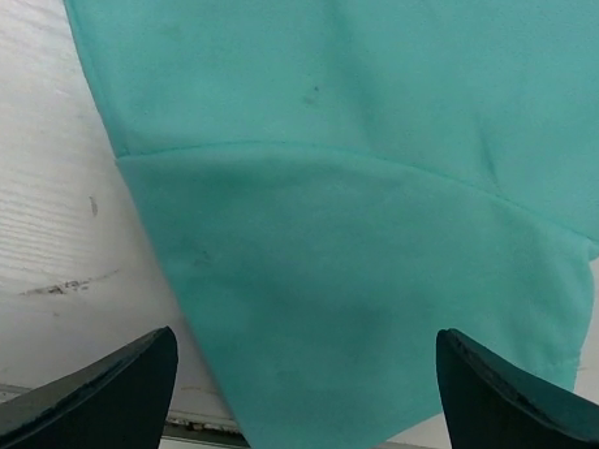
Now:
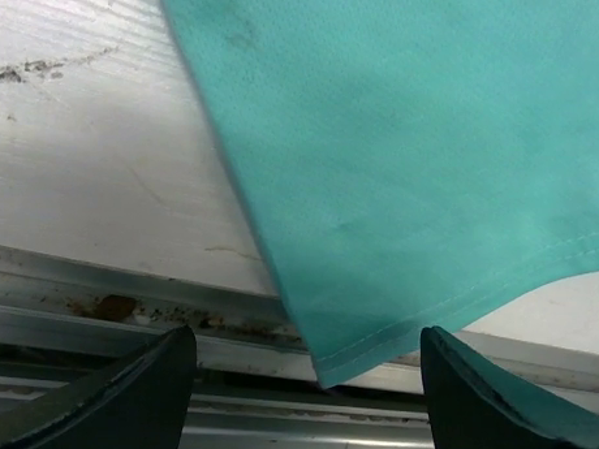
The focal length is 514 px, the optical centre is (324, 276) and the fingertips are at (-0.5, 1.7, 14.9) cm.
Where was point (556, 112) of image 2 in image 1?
[444, 288]
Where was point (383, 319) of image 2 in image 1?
[317, 436]
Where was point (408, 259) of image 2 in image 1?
[333, 394]
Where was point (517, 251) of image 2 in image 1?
[425, 385]
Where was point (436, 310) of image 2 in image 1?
[359, 429]
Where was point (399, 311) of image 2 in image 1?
[329, 431]
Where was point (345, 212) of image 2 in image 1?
[282, 365]
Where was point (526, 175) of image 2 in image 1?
[426, 331]
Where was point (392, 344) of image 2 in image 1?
out of view
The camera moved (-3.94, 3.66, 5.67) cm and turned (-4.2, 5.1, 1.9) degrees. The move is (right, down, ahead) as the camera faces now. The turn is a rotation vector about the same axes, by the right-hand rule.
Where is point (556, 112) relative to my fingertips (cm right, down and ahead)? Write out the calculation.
Match in image 1: (444, 288)
Lens distortion: small
With the camera's turn undone = (444, 288) rotated by (4.2, -5.1, -1.9) degrees = (396, 247)
Parallax in x = 396 - 556 = -160 px
Pixels from centre = 396 - 324 = 72 px
Depth = (focal length * move right - pixels from centre * move ahead) / parallax = (514 * (-3.94) - 72 * 5.67) / (-160) = (-2025.16 - 408.24) / (-160) = -2433.4 / (-160) = 15.2 cm
Right of the camera = (x - centre x) * depth / focal length = (556 - 324) * 15.2 / 514 = 6.9 cm
Down from the camera = (y - centre y) * depth / focal length = (112 - 276) * 15.2 / 514 = -4.8 cm
From the fingertips = (right, down, depth) - fingertips = (6.9, -4.8, 15.2) - (-0.5, 1.7, 14.9) = (7.4, -6.5, 0.3) cm
Between the fingers? no
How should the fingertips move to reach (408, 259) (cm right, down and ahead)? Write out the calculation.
Match in image 1: (333, 394)
Lens distortion: small
With the camera's turn undone = (333, 394) rotated by (4.2, -5.1, -1.9) degrees = (291, 356)
Parallax in x = 291 - 408 = -117 px
Pixels from centre = 291 - 324 = -33 px
Depth = (focal length * move right - pixels from centre * move ahead) / parallax = (514 * (-3.94) - (-33) * 5.67) / (-117) = (-2025.16 - (-187.11)) / (-117) = -1838.05 / (-117) = 15.7 cm
Right of the camera = (x - centre x) * depth / focal length = (408 - 324) * 15.7 / 514 = 2.6 cm
Down from the camera = (y - centre y) * depth / focal length = (259 - 276) * 15.7 / 514 = -0.5 cm
From the fingertips = (right, down, depth) - fingertips = (2.6, -0.5, 15.7) - (-0.5, 1.7, 14.9) = (3.1, -2.2, 0.8) cm
Between the fingers? no
